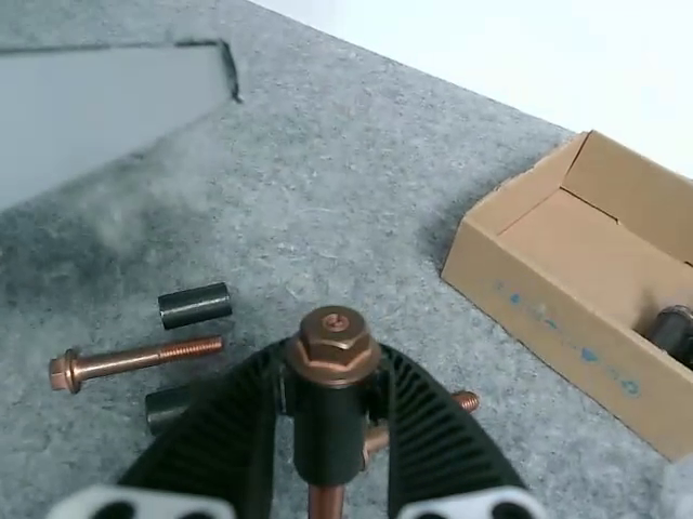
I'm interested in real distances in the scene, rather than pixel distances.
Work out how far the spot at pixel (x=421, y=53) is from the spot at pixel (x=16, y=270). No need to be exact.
39cm

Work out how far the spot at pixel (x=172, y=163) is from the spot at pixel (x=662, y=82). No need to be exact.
38cm

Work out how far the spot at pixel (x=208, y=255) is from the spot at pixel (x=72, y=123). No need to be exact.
21cm

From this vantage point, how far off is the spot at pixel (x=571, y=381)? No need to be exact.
26cm

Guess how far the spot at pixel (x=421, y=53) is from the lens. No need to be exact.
48cm

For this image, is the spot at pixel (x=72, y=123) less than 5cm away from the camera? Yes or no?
No

